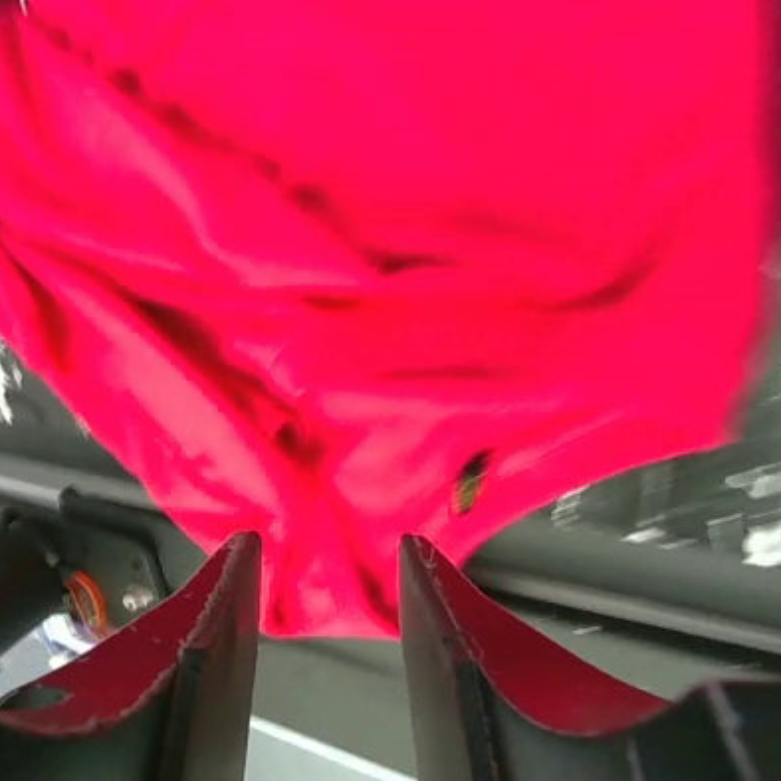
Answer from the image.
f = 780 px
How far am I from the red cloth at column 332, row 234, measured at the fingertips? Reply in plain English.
The fingertips are 12.0 centimeters from the red cloth.

